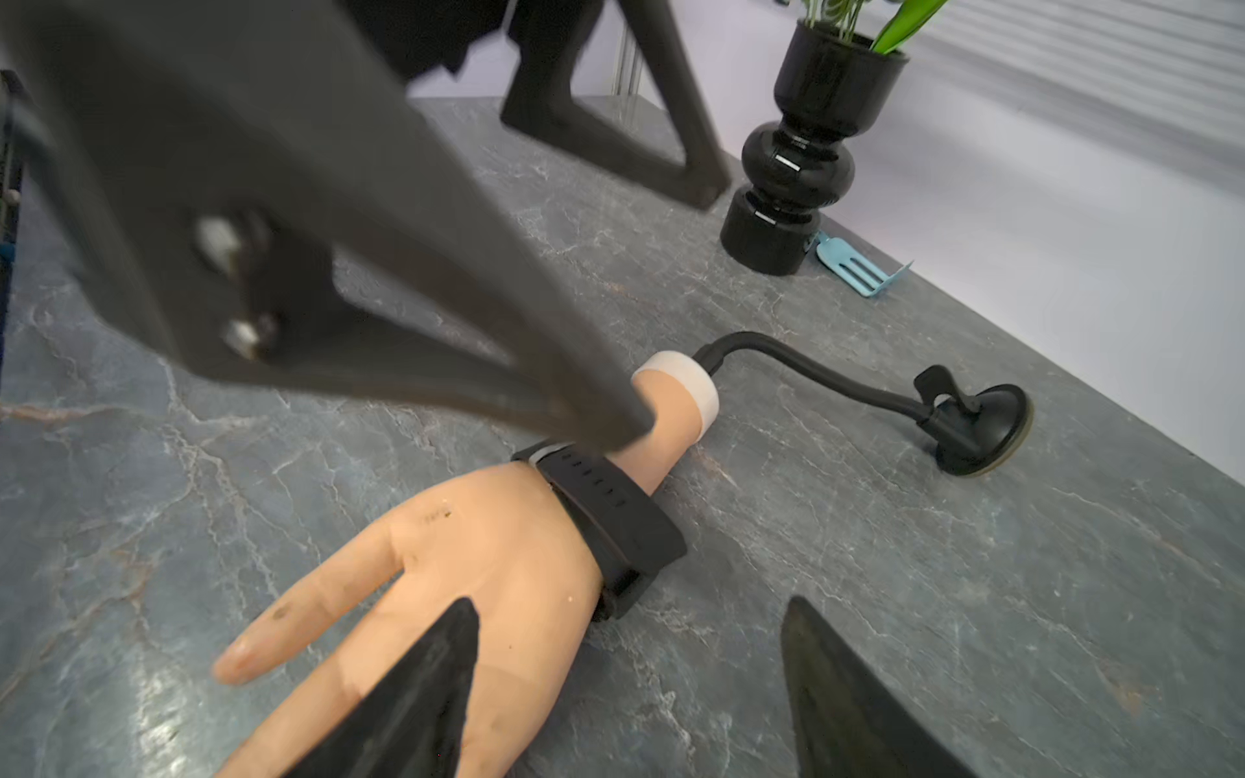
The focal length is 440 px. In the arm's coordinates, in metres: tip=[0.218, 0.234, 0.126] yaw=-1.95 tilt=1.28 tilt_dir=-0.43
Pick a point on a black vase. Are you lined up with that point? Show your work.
Black vase: at (836, 79)
Spot straight below the gripper: (574, 733)
Gap right in the image: about 0.147 m
Gap up in the image: about 0.355 m
Image right, in the arm's axes = (cos(yaw), sin(yaw)) = (cos(-1.95), sin(-1.95)) = (-0.370, -0.929)
Image up, in the arm's axes = (-sin(yaw), cos(yaw)) = (0.929, -0.370)
Move = gap right * image right + gap up * image up = 0.147 * (-0.370, -0.929) + 0.355 * (0.929, -0.370) = (0.275, -0.268) m
New position = tip + move = (0.218, 0.234) + (0.275, -0.268) = (0.493, -0.034) m
Distance to move = sqrt(0.275^2 + (-0.268)^2) = 0.384 m
Lined up (within 0.02 m)? 0.384 >= 0.02, so no
